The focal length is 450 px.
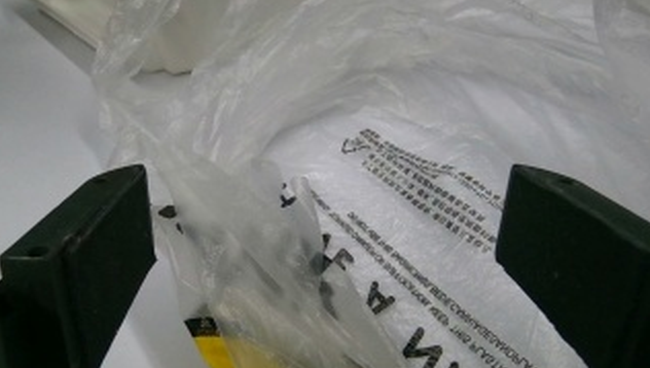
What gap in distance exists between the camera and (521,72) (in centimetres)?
28.4

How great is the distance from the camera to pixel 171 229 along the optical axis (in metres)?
0.167

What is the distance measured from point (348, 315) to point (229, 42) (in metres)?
0.179

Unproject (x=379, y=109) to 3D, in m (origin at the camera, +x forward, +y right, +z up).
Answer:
(0.269, 0.032, 0.044)

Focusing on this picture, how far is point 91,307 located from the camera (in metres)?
0.069

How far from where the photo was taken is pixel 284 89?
0.806 ft

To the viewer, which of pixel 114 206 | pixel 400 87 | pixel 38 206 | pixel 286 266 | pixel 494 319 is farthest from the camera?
pixel 400 87

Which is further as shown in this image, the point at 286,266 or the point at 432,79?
the point at 432,79

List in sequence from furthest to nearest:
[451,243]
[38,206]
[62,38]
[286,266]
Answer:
1. [62,38]
2. [38,206]
3. [451,243]
4. [286,266]

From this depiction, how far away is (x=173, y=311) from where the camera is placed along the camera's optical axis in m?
0.190

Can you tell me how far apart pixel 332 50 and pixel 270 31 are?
0.039m

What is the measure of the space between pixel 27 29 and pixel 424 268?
1.341ft

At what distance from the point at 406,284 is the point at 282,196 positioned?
0.238ft

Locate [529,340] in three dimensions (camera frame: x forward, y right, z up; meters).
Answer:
(0.177, 0.077, -0.059)

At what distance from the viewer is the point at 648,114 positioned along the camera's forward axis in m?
0.226

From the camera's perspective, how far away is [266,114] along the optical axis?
9.87 inches

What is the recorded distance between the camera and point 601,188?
0.221 metres

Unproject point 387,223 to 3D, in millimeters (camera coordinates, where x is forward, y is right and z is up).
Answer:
(219, 30, -19)

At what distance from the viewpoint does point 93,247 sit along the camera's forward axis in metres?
0.070

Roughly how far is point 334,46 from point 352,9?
2.6 cm

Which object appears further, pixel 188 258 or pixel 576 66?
pixel 576 66

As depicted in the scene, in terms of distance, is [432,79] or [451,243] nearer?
[451,243]

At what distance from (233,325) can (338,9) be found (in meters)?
0.192
